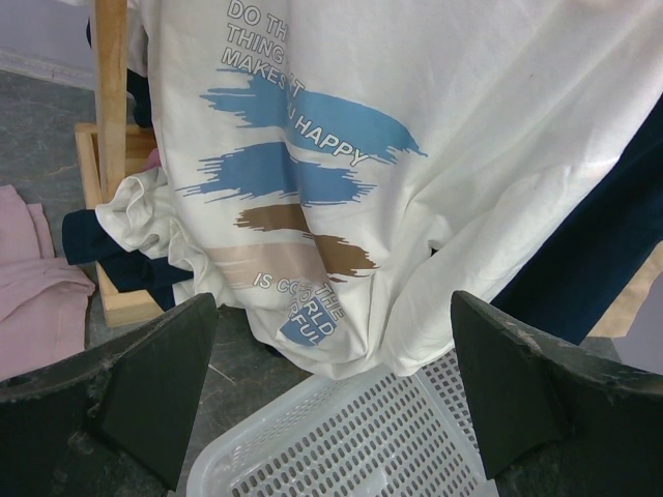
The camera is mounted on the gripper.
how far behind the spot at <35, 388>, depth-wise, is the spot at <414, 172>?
about 0.181 metres

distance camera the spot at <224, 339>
about 0.460 metres

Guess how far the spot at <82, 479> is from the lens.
about 0.071 metres

